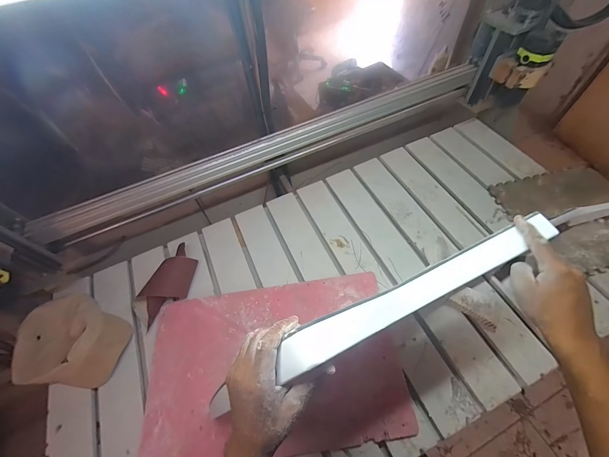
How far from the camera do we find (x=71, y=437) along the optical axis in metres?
0.562

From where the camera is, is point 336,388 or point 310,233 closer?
point 336,388

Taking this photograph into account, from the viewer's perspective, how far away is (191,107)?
39.98 inches

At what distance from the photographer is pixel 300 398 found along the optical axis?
0.948ft

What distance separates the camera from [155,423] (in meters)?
0.549

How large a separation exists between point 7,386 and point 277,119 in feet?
5.461

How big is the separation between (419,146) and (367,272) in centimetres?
50.2

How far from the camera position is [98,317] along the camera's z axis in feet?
2.071

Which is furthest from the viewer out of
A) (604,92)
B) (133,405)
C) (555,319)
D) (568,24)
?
(604,92)

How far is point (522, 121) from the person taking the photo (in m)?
2.102

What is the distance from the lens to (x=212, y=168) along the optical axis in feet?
2.136

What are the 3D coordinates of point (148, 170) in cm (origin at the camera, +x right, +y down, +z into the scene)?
(-53.7, -20.0, 93.6)

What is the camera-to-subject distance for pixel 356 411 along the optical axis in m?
0.545

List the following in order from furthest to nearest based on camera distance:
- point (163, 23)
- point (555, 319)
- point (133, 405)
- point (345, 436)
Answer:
point (163, 23) > point (133, 405) > point (345, 436) > point (555, 319)

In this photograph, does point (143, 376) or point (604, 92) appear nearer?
point (143, 376)

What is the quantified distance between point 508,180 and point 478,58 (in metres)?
0.357

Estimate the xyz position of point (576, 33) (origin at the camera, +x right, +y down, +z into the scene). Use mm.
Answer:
(1617, -1159, 1622)

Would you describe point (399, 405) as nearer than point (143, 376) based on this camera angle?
Yes

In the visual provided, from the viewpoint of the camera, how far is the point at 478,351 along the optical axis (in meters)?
0.588

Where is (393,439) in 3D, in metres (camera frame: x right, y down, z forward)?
(0.168, 0.401, 0.518)

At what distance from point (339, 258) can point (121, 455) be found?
61.3 cm

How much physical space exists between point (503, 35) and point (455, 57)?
1.289 ft

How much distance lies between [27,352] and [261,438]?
2.189ft
